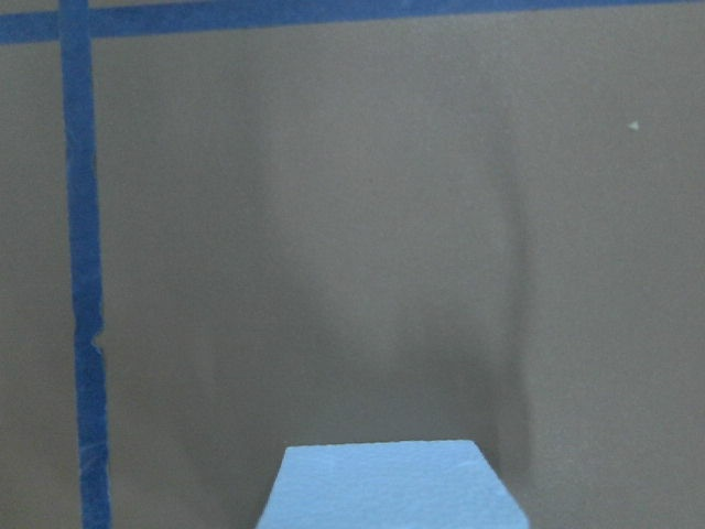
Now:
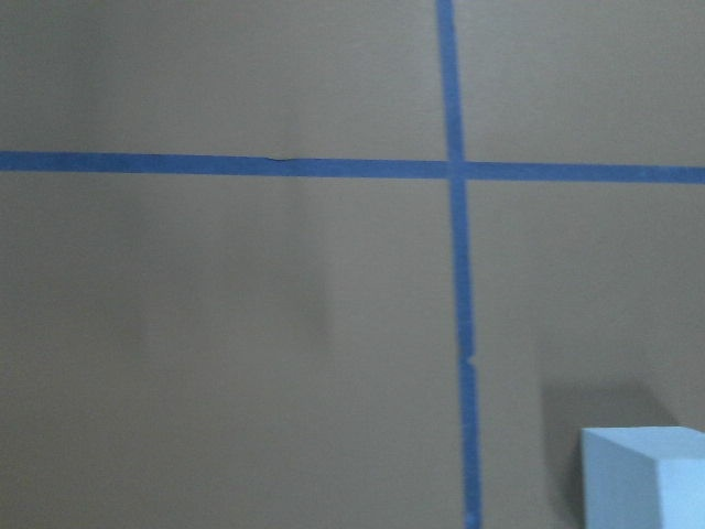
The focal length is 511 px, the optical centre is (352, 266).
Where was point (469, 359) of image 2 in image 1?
[94, 340]
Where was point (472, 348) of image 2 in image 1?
[99, 321]
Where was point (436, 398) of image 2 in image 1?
[40, 403]
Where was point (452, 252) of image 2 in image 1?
[65, 162]
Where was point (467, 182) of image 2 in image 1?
[91, 43]
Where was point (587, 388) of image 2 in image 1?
[305, 385]
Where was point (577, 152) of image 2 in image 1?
out of view
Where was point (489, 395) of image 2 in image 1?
[130, 397]
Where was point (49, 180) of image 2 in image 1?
out of view
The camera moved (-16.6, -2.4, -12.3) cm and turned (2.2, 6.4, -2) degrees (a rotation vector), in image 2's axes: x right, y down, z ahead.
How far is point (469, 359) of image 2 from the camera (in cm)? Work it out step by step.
Match in image 1: (94, 340)
Lens distortion: small
Corrected for the turn = (94, 340) rotated by (-2.2, -6.4, 2) degrees = (13, 355)
Disparity in x = 13 − 469 = -456 px
Pixels from centre = 13 − 352 = -339 px
Depth = (focal length × move right − pixels from centre × move ahead) ÷ disparity = (511 × (-16.6) − (-339) × (-12.3)) ÷ (-456) = (-8482.6 − 4169.7) ÷ (-456) = -12652.3 ÷ (-456) = 27.7 cm
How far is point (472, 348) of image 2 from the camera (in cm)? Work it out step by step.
Match in image 1: (99, 321)
Lens distortion: small
Corrected for the turn = (99, 321) rotated by (-2.2, -6.4, 2) degrees = (20, 335)
Disparity in x = 20 − 472 = -452 px
Pixels from centre = 20 − 352 = -332 px
Depth = (focal length × move right − pixels from centre × move ahead) ÷ disparity = (511 × (-16.6) − (-332) × (-12.3)) ÷ (-452) = (-8482.6 − 4083.6) ÷ (-452) = -12566.2 ÷ (-452) = 27.8 cm
